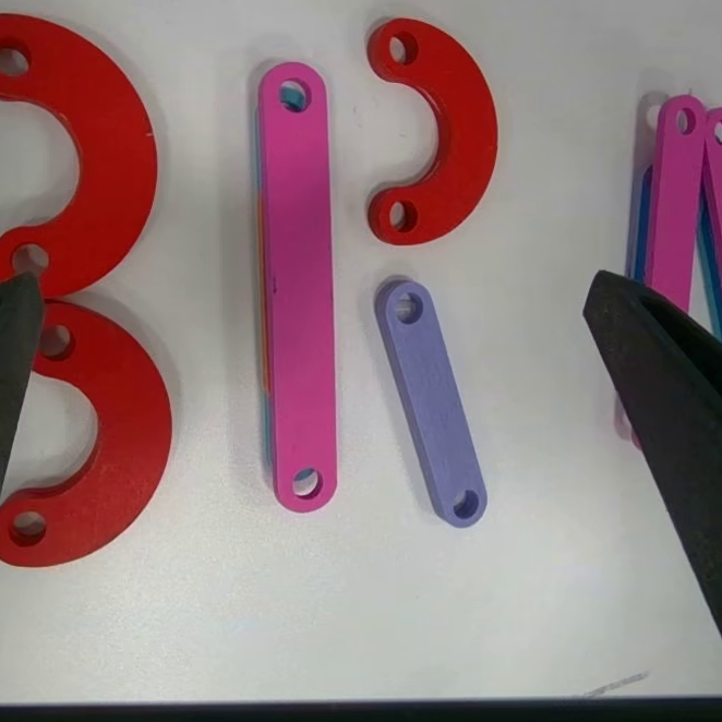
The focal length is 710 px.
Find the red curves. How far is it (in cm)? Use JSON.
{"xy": [115, 375], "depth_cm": 19.1}
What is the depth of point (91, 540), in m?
0.193
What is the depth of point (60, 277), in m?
0.183
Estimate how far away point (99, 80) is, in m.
0.182
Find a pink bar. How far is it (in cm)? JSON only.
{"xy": [296, 285], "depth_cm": 20.6}
